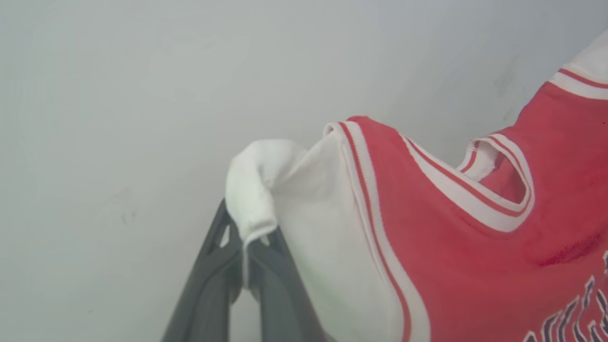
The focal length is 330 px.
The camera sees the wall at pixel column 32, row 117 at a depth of twenty-eight centimetres.
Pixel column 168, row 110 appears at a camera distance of thirty-four centimetres.
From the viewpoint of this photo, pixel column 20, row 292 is thirty-three centimetres away.
